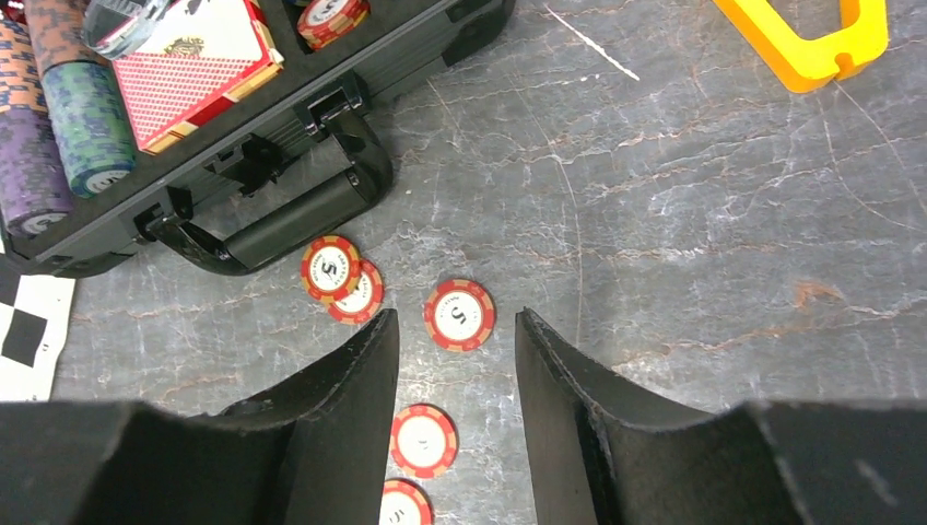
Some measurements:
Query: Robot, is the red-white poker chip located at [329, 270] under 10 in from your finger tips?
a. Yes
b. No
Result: a
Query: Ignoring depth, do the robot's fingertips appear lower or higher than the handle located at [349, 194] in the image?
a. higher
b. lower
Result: b
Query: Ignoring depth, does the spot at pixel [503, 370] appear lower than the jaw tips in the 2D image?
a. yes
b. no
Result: a
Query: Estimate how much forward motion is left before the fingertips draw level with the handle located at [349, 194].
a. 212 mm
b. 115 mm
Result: b
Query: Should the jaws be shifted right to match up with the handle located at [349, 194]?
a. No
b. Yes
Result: a
